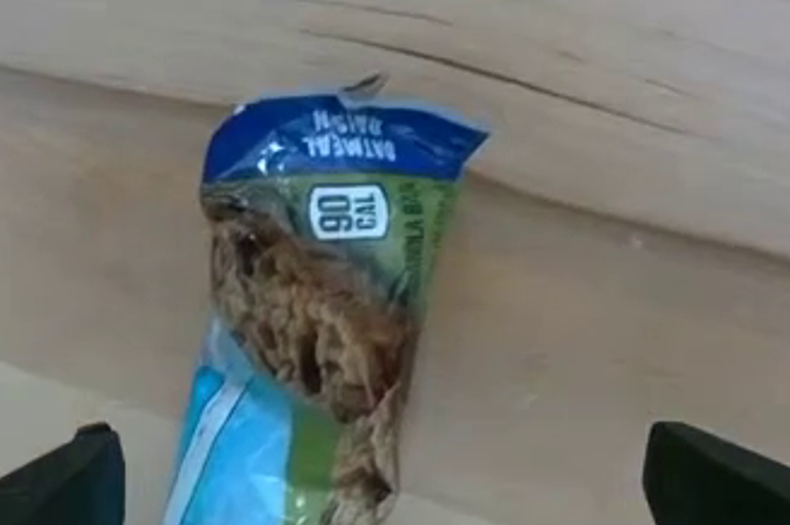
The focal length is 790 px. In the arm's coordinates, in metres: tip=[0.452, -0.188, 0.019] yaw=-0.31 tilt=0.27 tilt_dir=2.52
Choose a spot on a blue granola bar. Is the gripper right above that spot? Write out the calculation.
Blue granola bar: pixel (299, 458)
Spot straight below the gripper: (431, 407)
Error right in the image ≈ -0.018 m
Error up in the image ≈ -0.003 m
Image right, in the arm's axes = (cos(yaw), sin(yaw)) = (cos(-0.31), sin(-0.31)) = (0.952, -0.305)
Image up, in the arm's axes = (-sin(yaw), cos(yaw)) = (0.305, 0.952)
Move = error right * image right + error up * image up = -0.018 * (0.952, -0.305) + (-0.003) * (0.305, 0.952) = (-0.018, 0.003) m
Target = tip + move = (0.452, -0.188) + (-0.018, 0.003) = (0.434, -0.185) m
Length of the move = sqrt((-0.018)^2 + 0.003^2) = 0.018 m
Lined up (within 0.02 m)? 0.018 < 0.02, so yes
